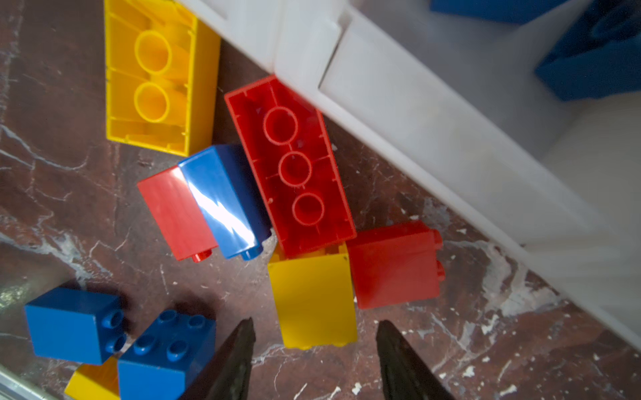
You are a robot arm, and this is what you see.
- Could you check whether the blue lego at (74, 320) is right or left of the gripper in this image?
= left
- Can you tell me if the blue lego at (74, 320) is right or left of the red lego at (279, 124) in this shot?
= left
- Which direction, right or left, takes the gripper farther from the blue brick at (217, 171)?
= right
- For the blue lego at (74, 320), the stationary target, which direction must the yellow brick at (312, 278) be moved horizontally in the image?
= left
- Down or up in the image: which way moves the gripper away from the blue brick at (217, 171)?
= down
